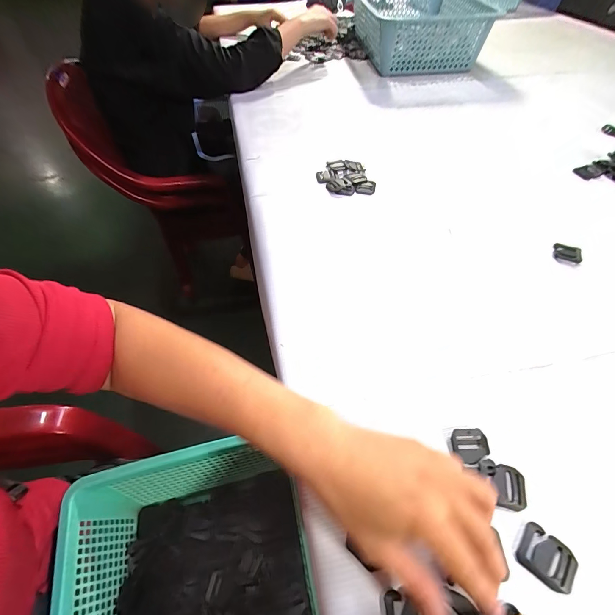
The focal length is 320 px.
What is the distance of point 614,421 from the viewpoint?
289 mm

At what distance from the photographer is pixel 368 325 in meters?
0.513

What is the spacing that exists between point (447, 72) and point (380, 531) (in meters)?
1.049

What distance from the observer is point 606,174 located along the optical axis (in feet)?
1.731

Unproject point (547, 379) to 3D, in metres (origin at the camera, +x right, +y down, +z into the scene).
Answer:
(0.231, 0.069, 0.311)

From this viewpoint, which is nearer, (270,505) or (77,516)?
(77,516)

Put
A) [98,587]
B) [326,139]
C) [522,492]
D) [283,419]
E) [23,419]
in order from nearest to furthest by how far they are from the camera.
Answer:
1. [283,419]
2. [522,492]
3. [98,587]
4. [23,419]
5. [326,139]

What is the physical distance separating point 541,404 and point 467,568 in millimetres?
182

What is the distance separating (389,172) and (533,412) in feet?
1.372

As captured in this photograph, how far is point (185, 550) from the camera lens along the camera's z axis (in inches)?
13.79

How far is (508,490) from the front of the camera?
25.1 cm

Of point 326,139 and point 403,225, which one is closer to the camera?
point 403,225

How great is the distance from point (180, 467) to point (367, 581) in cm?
21.9

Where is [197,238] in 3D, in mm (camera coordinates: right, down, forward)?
(-404, -254, 1190)

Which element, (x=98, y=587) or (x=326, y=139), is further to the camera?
(x=326, y=139)

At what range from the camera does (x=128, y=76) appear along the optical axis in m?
0.761

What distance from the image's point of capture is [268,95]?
0.725 m

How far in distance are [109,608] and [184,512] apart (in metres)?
0.096

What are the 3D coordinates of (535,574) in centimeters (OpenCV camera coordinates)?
(15.5, 18.2, 22.2)

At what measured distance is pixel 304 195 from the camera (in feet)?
1.658

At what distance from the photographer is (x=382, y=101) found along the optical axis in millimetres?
754

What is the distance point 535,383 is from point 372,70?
0.917 meters

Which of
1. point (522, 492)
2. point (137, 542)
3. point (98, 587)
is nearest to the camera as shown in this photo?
point (522, 492)
